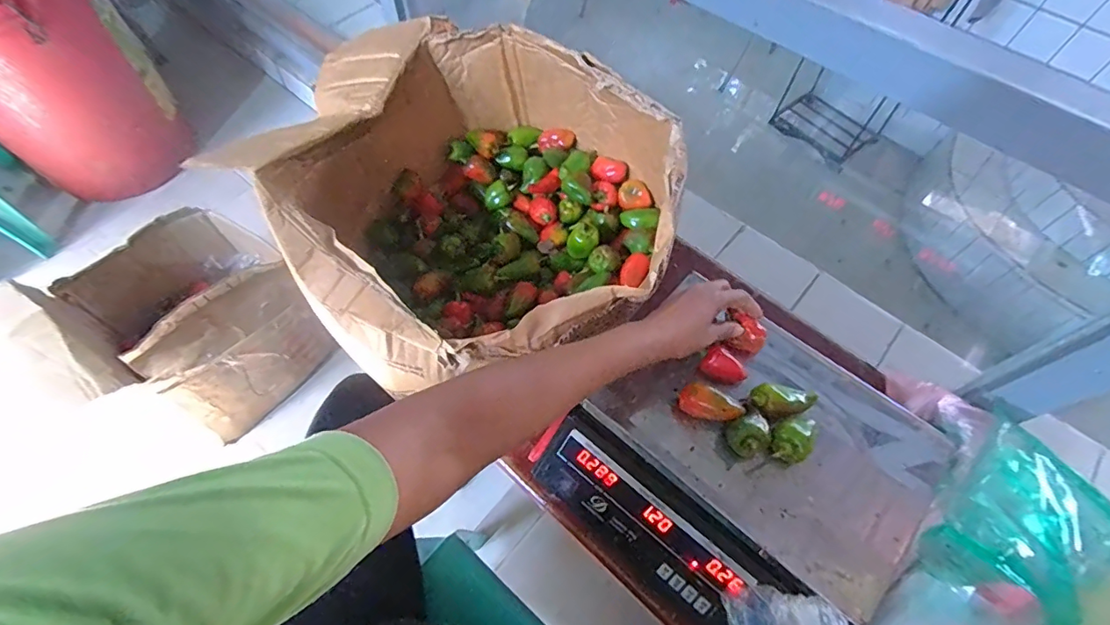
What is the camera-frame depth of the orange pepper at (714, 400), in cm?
54.1
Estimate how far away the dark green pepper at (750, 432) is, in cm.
52.6
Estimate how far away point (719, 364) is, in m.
0.548
